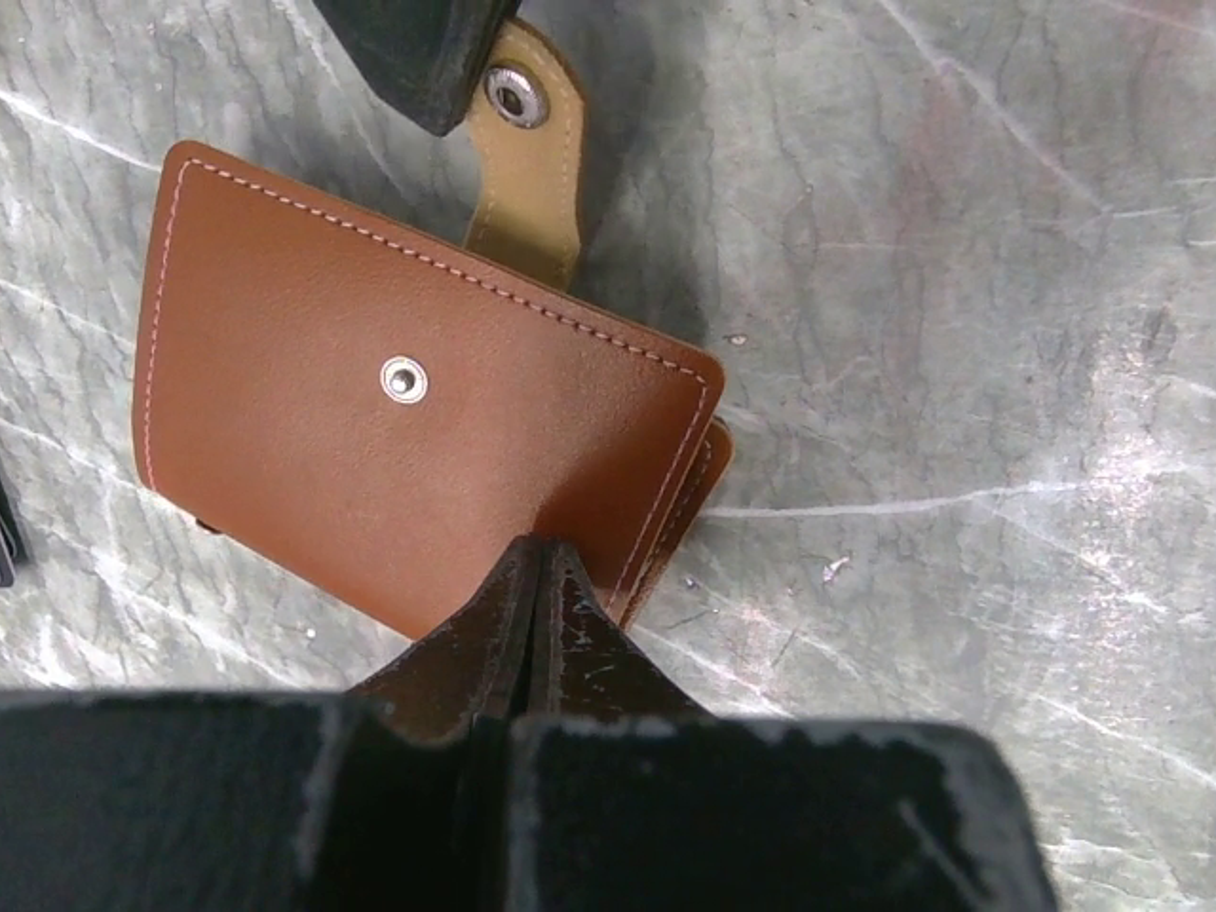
Question: Pushing the small metal stud at [401, 371] from its left side in the image, would it travel toward the edge or the middle of the photo?
Answer: the middle

Question: Between saying the small metal stud at [401, 371] is on the photo's right and saying it is on the photo's left, which is accurate, the first or the second?
Answer: the second

